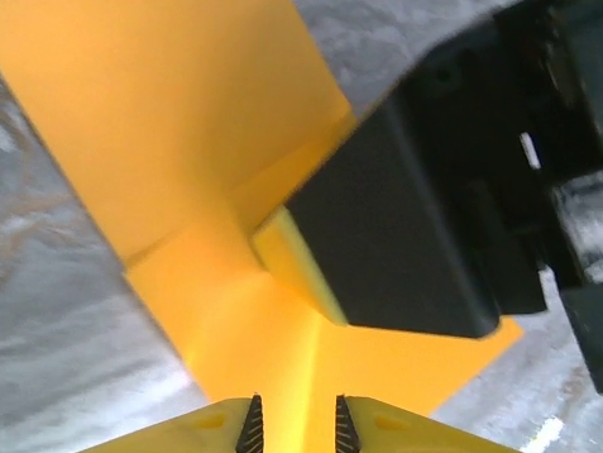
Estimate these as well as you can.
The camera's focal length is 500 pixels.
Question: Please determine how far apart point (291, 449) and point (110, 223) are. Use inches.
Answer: About 3.5 in, straight-line.

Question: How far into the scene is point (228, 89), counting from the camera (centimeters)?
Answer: About 15.9 cm from the camera.

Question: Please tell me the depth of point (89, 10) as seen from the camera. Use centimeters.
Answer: The depth is 14.3 cm.

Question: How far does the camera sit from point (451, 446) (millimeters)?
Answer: Looks like 69 mm.

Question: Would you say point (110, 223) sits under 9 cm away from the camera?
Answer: Nope

